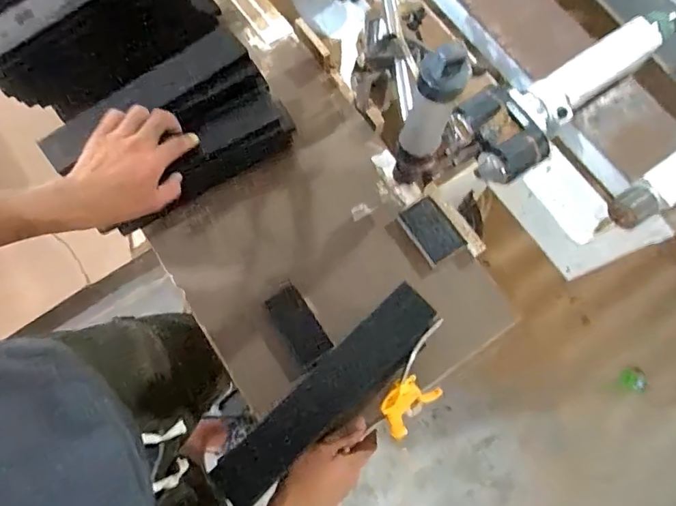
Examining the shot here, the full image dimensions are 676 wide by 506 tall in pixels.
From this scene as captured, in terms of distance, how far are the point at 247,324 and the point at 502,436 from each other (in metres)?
1.02

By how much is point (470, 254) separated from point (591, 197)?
1.588 ft

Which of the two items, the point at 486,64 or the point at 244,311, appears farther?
the point at 486,64

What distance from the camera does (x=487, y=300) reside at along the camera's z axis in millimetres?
655

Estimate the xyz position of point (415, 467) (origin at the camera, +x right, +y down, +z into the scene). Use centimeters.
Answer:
(23.0, 63.7, 139.5)

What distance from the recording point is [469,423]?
1.41 m

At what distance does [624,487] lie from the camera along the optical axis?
60.74 inches

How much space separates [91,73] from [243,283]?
0.36 m

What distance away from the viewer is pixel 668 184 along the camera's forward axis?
2.268 feet

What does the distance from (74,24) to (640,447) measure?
1.86 m

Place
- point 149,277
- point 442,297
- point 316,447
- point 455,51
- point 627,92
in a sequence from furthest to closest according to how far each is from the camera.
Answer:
point 149,277, point 627,92, point 442,297, point 316,447, point 455,51

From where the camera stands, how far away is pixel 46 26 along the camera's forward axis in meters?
0.59

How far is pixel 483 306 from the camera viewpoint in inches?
25.74

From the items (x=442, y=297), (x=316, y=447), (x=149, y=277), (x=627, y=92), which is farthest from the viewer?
(x=149, y=277)

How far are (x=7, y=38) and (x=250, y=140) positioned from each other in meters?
0.31

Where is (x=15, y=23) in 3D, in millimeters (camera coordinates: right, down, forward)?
(-395, -282, 576)

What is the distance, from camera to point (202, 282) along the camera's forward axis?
681mm

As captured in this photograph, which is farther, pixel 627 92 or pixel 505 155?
pixel 627 92

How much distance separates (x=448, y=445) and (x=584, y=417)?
1.826 ft

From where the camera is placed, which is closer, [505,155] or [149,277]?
[505,155]

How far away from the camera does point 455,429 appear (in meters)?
1.41

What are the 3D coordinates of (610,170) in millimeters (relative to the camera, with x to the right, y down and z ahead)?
(449, -136, 776)

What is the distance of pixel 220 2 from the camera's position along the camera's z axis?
0.77 m
